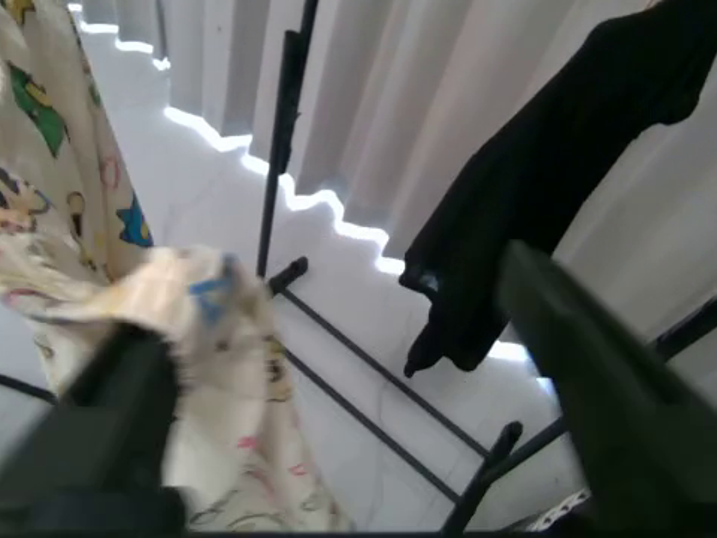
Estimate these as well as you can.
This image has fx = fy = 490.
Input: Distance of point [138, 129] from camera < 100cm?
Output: No
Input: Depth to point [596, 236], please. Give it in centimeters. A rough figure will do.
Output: Point [596, 236] sits about 122cm away.
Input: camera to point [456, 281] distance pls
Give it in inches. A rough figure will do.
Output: Estimated at 29in.
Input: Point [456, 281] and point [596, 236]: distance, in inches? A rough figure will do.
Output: 26in or so.
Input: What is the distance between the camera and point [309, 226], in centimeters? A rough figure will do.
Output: Depth: 152cm.
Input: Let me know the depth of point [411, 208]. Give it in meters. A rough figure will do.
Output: It's roughly 1.50m from the lens.
